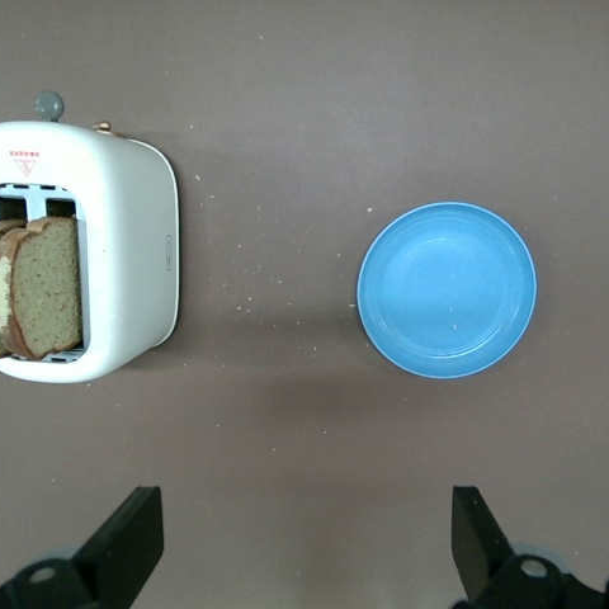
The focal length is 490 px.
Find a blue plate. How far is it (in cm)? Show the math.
Location: (447, 278)
Edges: (358, 289), (536, 289)
Apparent span = 536 - 358 = 178 px
Physical span ≈ 19.7 cm
Distance = focal length * physical span / apparent span = 490 * 19.7 / 178 = 54.2 cm
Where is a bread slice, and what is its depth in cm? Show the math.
Location: (36, 260)
Edges: (32, 221), (38, 360)
Apparent span = sqrt((38 - 32)^2 + (360 - 221)^2) = 139 px
Physical span ≈ 10.6 cm
Distance = focal length * physical span / apparent span = 490 * 10.6 / 139 = 37.4 cm
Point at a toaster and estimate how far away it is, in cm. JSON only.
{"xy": [29, 170], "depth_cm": 39.1}
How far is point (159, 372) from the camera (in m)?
0.594
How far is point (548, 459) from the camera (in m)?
0.609
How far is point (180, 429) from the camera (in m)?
0.609
